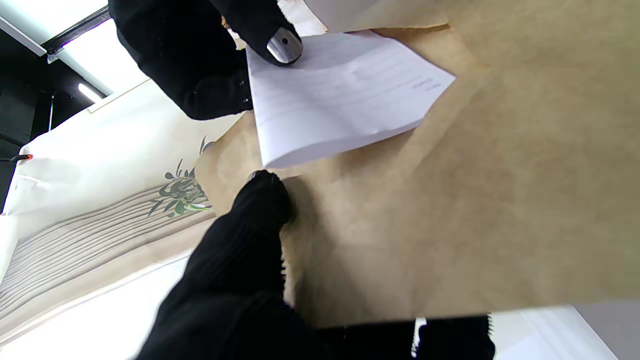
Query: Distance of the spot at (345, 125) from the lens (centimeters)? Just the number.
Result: 10.4
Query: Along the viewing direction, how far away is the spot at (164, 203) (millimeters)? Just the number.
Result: 730
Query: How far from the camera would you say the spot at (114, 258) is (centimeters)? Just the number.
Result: 62.8
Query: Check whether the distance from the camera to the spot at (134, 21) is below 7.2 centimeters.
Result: no
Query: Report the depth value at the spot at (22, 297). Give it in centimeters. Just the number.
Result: 61.6
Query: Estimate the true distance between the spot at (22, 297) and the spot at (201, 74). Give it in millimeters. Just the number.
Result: 823
